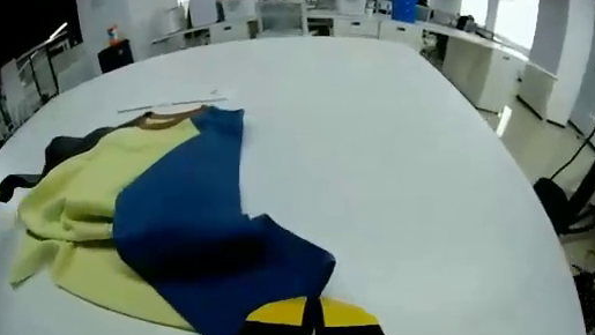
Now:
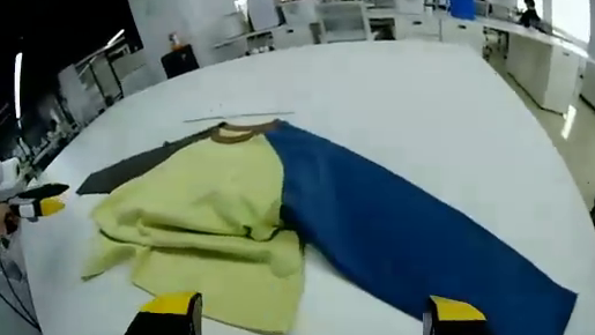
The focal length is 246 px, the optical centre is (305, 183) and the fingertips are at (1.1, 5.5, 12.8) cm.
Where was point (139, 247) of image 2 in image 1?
[62, 244]
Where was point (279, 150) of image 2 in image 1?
[203, 134]
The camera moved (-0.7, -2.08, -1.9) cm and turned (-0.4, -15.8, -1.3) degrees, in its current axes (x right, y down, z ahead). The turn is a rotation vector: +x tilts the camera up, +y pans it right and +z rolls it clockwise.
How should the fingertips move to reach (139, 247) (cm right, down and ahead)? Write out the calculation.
Same point in image 1: (62, 244)
Lens distortion: too large to triangulate
Estimated depth ≈ 24.3 cm
Right of the camera ≈ -20.3 cm
Down from the camera ≈ 7.8 cm
From the fingertips = (right, down, depth) − fingertips = (-20.3, 7.8, 24.3) − (1.1, 5.5, 12.8) = (-21.4, 2.3, 11.5) cm
Is that point where the fingertips would close? no
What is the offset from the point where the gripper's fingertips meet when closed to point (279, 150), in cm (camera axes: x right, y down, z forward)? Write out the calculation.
Same point in image 1: (203, 134)
Lens distortion: too large to triangulate
Estimated depth ≈ 31.4 cm
Right of the camera = (x − centre x) × depth / focal length = (279 − 305) × 31.4 / 246 = -3.3 cm
Down from the camera = (y − centre y) × depth / focal length = (150 − 183) × 31.4 / 246 = -4.2 cm
From the fingertips = (right, down, depth) − fingertips = (-3.3, -4.2, 31.4) − (1.1, 5.5, 12.8) = (-4.4, -9.7, 18.6) cm
Is that point where the fingertips would close? no
